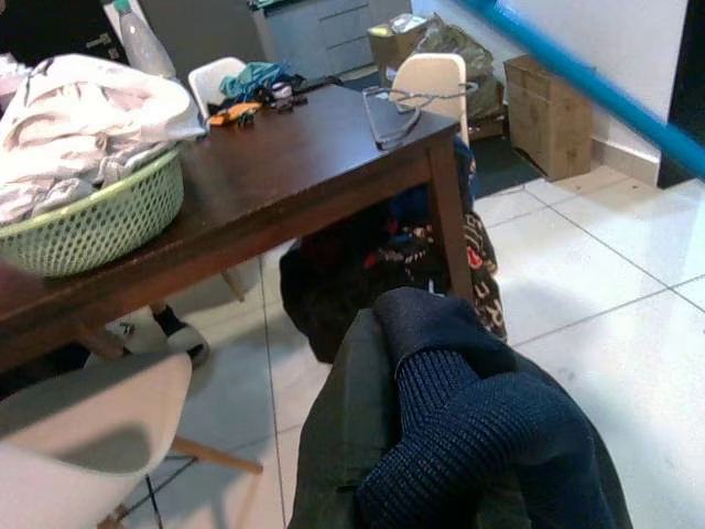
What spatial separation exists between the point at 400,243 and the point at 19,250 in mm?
586

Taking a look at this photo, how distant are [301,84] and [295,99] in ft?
0.374

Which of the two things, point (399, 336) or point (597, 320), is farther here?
point (597, 320)

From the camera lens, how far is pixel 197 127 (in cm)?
58.1

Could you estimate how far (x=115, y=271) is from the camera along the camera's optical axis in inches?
21.57

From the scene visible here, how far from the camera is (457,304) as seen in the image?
8.6 centimetres

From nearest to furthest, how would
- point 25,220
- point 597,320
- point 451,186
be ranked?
point 25,220, point 451,186, point 597,320

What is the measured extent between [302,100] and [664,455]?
104.4cm

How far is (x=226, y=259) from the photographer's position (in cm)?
60.5

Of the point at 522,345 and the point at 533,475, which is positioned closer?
the point at 533,475

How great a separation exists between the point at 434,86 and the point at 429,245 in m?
0.320

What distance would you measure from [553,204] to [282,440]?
4.110 ft

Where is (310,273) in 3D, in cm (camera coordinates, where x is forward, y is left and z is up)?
(96.1, 9.9, -2.0)

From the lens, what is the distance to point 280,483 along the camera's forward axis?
1.078 m

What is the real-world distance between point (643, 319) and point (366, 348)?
130.3cm

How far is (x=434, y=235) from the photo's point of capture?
80.2 centimetres

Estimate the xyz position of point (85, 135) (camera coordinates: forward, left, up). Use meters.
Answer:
(0.520, 0.314, 0.150)

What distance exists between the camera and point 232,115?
1.054 metres

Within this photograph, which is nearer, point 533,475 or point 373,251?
point 533,475

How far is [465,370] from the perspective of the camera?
70 mm

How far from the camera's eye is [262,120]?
98.0 centimetres

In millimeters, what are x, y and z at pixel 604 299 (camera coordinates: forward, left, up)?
(1239, -679, -95)

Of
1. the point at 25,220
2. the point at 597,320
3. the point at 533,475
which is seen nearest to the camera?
the point at 533,475
